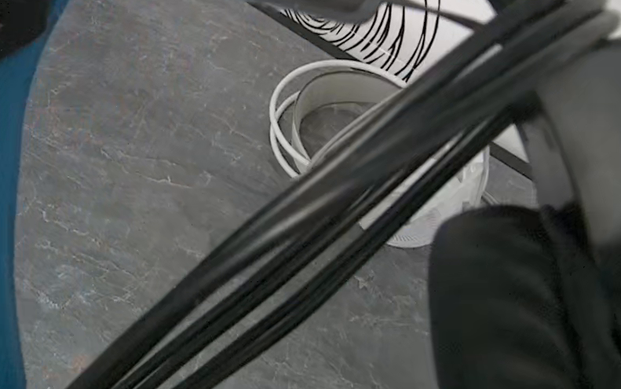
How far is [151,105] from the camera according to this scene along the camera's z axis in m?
0.550

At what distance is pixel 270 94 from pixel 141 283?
0.254 meters

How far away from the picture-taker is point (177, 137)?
536mm

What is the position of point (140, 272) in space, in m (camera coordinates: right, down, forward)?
(-0.151, 0.063, 0.452)

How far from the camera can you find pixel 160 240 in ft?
1.547

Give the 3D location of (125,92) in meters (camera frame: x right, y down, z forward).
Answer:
(-0.207, -0.106, 0.553)

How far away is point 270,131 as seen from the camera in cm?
56.5

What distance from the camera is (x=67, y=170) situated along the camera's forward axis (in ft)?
1.595

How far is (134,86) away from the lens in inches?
22.10

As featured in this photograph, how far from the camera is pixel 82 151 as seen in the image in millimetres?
501

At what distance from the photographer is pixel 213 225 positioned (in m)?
0.494

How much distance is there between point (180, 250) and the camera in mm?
472

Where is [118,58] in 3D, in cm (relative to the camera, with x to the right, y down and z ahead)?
(-22.6, -14.8, 57.6)
